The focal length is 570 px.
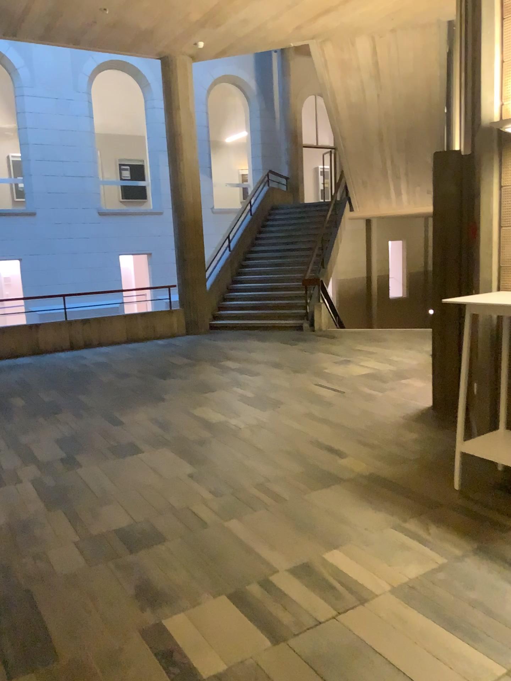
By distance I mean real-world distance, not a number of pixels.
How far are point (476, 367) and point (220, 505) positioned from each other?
185 centimetres

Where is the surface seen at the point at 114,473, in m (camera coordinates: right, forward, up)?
(-0.98, 3.94, -0.98)

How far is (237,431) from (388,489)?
5.15 ft

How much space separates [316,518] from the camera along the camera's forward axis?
3197 mm

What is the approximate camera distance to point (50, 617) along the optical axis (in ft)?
7.94

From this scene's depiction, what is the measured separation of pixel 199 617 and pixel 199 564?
408 mm

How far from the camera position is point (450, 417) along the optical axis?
477cm

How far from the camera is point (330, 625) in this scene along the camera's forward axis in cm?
229

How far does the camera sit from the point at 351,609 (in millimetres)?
2391

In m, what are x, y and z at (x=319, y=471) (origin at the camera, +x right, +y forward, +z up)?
(0.44, 3.86, -0.94)

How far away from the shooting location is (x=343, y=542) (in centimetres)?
293

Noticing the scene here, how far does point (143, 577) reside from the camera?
2686mm

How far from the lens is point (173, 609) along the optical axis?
244 cm

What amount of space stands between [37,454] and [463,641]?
10.9 feet

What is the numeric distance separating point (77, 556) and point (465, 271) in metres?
3.49

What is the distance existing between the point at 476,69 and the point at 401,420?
272 centimetres

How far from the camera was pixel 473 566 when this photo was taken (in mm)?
2662

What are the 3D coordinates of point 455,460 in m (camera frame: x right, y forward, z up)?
(1.24, 3.49, -0.79)
